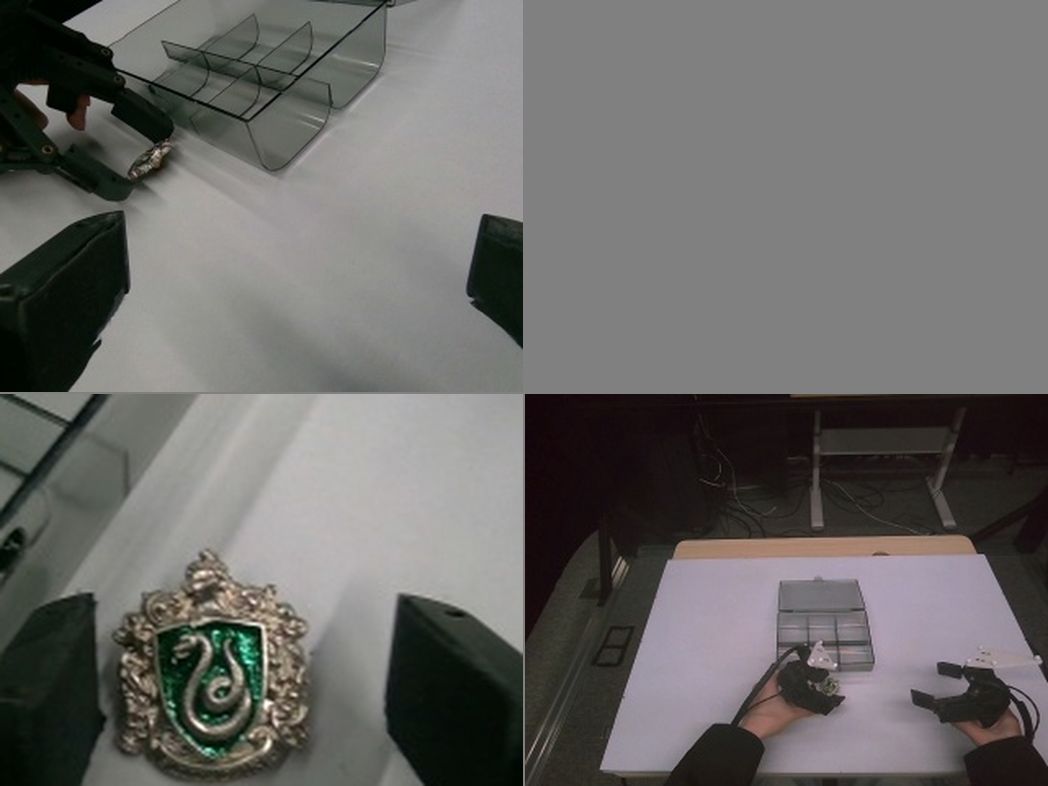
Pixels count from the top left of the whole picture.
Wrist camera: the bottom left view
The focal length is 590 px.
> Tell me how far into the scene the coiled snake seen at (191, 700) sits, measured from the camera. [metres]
0.101 m
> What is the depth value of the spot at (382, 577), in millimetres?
129 mm
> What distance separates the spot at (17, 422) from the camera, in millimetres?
125 mm
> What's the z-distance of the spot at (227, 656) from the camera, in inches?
4.0 in
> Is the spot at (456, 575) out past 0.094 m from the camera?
Yep
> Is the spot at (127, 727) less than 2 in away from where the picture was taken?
Nope
